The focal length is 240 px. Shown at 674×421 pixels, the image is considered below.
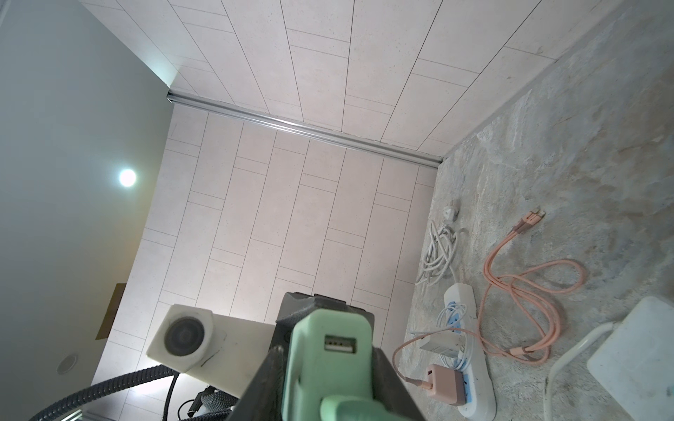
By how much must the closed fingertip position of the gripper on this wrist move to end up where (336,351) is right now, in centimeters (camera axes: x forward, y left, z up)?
(-1.1, -0.5, 0.9)

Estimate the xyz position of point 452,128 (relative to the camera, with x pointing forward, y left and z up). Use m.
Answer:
(0.626, -0.339, 0.245)

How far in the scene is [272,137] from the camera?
2.743 ft

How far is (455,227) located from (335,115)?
0.455m

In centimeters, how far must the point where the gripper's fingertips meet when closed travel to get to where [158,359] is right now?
11.6

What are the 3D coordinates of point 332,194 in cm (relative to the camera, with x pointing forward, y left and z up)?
(81.6, -2.5, 10.3)

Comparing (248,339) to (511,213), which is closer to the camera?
(248,339)

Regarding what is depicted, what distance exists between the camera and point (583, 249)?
0.257 meters

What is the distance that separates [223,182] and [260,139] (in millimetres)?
193

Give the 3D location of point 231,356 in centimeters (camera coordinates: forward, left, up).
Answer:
(16.6, 6.5, -8.5)

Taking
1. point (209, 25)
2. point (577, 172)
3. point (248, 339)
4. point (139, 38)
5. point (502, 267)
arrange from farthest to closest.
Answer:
point (139, 38), point (209, 25), point (502, 267), point (577, 172), point (248, 339)

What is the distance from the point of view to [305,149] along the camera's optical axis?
830 millimetres

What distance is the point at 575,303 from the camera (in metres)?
0.252

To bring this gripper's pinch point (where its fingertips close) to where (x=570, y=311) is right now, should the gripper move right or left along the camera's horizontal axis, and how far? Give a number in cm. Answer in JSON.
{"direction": "right", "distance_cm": 26.8}

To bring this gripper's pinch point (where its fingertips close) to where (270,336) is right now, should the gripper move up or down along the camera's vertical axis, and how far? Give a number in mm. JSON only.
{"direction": "down", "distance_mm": 27}

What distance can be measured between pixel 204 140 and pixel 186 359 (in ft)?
2.807

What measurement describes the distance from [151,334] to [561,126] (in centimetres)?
112.2

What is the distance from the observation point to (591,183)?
0.266 m

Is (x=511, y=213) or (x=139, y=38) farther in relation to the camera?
(x=139, y=38)

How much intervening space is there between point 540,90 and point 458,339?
15.63 inches

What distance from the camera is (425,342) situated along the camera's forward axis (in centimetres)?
37.4

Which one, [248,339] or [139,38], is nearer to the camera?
[248,339]

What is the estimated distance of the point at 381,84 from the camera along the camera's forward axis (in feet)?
1.798

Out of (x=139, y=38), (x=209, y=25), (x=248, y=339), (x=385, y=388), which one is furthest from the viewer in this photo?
(x=139, y=38)

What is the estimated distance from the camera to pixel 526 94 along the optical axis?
1.354 feet

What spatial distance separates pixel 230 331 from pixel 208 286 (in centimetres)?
71.9

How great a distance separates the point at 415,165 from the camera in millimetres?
810
